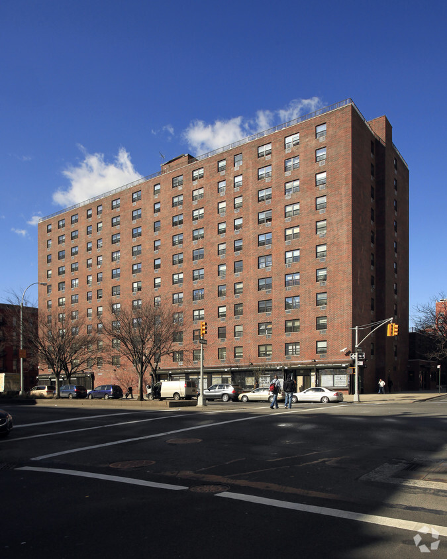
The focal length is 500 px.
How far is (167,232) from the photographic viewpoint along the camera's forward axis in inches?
2618

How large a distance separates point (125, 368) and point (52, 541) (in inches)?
2535

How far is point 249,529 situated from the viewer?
601cm

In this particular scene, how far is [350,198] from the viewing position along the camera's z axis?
2026 inches

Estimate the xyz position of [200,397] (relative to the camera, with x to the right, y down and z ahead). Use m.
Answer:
(-1.43, 7.23, 30.53)

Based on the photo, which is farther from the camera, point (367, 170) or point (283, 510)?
point (367, 170)

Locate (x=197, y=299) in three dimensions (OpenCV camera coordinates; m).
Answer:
(-3.23, 2.53, 62.12)

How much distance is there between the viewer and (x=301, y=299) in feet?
176

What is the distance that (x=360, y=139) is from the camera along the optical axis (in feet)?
182

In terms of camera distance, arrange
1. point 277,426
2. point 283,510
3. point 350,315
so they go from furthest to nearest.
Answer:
1. point 350,315
2. point 277,426
3. point 283,510

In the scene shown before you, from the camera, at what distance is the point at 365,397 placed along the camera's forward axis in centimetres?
4588

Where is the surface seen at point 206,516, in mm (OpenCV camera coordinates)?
(-220, 3152, 6605)

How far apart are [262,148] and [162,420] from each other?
148ft

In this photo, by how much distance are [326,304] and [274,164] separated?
695 inches

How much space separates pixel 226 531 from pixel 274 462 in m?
4.63

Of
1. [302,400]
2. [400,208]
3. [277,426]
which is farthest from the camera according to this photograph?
[400,208]

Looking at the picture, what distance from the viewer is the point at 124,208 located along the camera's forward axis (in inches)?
2844

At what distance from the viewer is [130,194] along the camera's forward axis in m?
71.9

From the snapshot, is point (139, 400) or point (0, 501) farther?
point (139, 400)

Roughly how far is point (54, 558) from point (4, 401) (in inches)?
1528

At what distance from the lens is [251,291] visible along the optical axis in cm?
5747

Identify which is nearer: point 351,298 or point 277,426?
point 277,426

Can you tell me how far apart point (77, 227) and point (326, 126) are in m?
43.1
